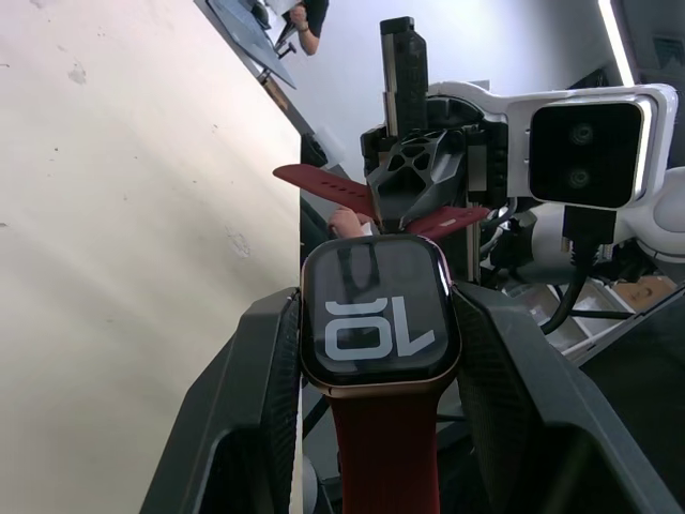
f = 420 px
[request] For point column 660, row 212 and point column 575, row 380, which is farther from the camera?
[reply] point column 660, row 212
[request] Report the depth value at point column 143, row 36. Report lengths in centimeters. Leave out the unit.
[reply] 35.6
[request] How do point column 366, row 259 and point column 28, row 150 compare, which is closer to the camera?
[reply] point column 366, row 259
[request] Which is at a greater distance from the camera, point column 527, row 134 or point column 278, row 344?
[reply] point column 527, row 134
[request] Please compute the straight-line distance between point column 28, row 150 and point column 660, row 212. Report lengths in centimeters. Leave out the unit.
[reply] 35.3
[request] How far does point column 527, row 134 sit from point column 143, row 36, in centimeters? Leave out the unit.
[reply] 33.7
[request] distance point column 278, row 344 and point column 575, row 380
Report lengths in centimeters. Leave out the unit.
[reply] 4.8
